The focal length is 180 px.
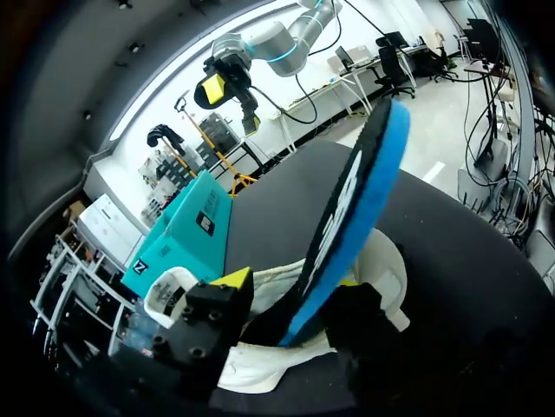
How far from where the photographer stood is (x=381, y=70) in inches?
87.56

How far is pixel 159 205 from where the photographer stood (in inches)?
116.81

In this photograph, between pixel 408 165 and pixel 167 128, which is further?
pixel 167 128

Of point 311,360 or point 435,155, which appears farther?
point 435,155

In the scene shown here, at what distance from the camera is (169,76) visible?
6.966ft

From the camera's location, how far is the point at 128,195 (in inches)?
106.09

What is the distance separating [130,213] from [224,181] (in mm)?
1972

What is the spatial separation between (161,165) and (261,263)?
295.0 cm

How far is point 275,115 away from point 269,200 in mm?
2331

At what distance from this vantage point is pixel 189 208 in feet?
1.303

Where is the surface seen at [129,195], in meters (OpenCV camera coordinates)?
(-3.057, -0.169, 2.726)

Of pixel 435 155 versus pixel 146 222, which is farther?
pixel 146 222

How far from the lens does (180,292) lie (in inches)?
4.83

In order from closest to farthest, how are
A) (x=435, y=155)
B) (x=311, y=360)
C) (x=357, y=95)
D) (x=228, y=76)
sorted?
1. (x=311, y=360)
2. (x=228, y=76)
3. (x=435, y=155)
4. (x=357, y=95)

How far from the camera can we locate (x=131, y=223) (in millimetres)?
2572

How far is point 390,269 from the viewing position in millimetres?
104

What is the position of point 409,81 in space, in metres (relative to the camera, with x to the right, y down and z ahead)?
(2.452, -2.355, 2.238)

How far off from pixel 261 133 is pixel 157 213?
250.0 centimetres

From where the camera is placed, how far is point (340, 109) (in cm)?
289.5

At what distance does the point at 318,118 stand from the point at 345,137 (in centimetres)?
89.1

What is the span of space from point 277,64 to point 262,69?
269.2 centimetres

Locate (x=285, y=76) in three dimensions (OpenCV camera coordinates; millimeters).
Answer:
(11, -348, 409)

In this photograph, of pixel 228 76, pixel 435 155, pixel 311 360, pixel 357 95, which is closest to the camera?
pixel 311 360
